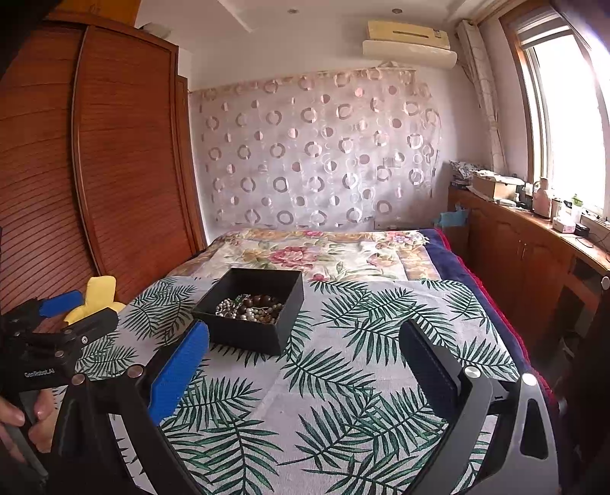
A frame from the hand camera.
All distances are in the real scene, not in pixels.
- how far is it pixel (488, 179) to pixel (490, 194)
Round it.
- approx 0.1 meters
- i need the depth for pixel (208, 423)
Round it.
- Maybe 0.2 meters.
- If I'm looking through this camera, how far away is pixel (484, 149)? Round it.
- It's about 1.5 meters away.
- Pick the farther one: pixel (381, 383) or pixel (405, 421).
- Pixel (381, 383) is further away.
